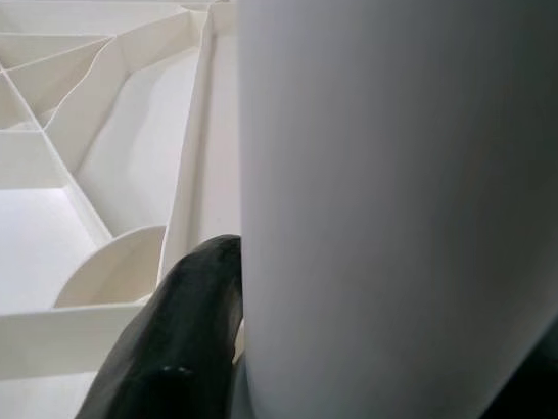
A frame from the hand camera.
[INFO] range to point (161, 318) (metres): 0.062
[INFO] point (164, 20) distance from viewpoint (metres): 0.335
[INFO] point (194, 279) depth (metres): 0.068
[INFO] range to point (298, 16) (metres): 0.042
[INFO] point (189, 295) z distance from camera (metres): 0.065
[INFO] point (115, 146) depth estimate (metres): 0.218
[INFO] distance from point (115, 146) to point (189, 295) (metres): 0.174
